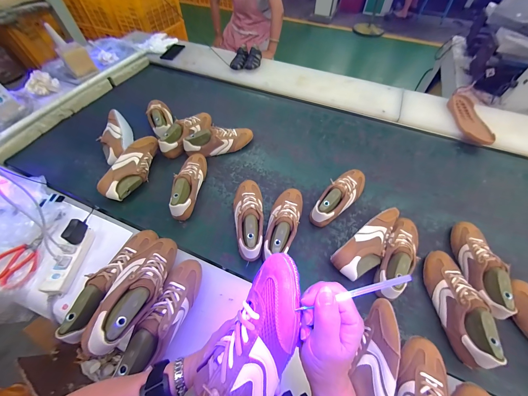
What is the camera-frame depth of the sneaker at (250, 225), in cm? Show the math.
Opposite edges: (245, 180), (252, 261)
Real size across the line of sight ≈ 24.3 cm
Apparent size = √((252 - 245)² + (261 - 180)²) = 81 px
Focal length ≈ 220 px
Depth = focal length · real size / apparent size = 220 · 24.3 / 81 = 66.0 cm
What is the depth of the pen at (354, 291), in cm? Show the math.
Opposite edges: (294, 310), (411, 277)
Real size across the line of sight ≈ 12.8 cm
Apparent size = √((411 - 294)² + (310 - 277)²) = 122 px
Depth = focal length · real size / apparent size = 220 · 12.8 / 122 = 23.1 cm
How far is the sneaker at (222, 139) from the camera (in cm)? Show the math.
Opposite edges: (183, 145), (253, 136)
Real size across the line of sight ≈ 27.2 cm
Apparent size = √((253 - 183)² + (145 - 136)²) = 71 px
Depth = focal length · real size / apparent size = 220 · 27.2 / 71 = 84.3 cm
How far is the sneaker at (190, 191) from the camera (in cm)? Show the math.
Opposite edges: (199, 153), (175, 219)
Real size across the line of sight ≈ 23.6 cm
Apparent size = √((199 - 175)² + (219 - 153)²) = 70 px
Depth = focal length · real size / apparent size = 220 · 23.6 / 70 = 74.2 cm
